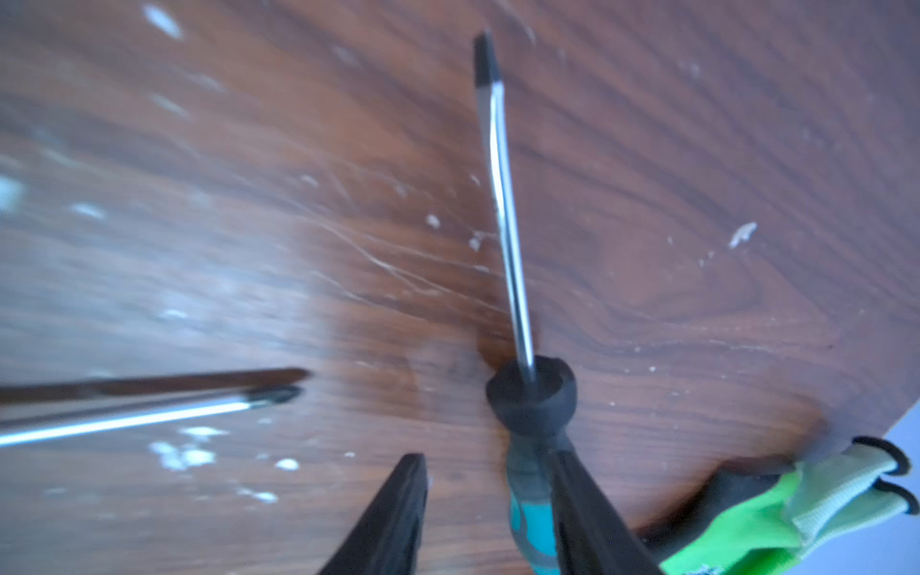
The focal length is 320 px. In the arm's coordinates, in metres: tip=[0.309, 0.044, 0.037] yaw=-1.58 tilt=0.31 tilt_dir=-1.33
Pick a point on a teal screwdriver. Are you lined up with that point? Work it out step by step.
Teal screwdriver: at (530, 398)
Spot straight below the gripper: (458, 416)
Offset right in the picture ≈ 0.018 m
Offset up in the picture ≈ 0.017 m
Picture right, in the arm's axes = (cos(yaw), sin(yaw)) = (cos(-1.58), sin(-1.58)) = (-0.009, -1.000)
Picture up, in the arm's axes = (-sin(yaw), cos(yaw)) = (1.000, -0.009)
Move = offset right * picture right + offset up * picture up = 0.018 * (-0.009, -1.000) + 0.017 * (1.000, -0.009) = (0.017, -0.018) m
Target = tip + move = (0.309, 0.044) + (0.017, -0.018) = (0.326, 0.026) m
Distance to move = sqrt(0.017^2 + (-0.018)^2) = 0.025 m
Lined up (within 0.02 m)? 0.025 >= 0.02, so no
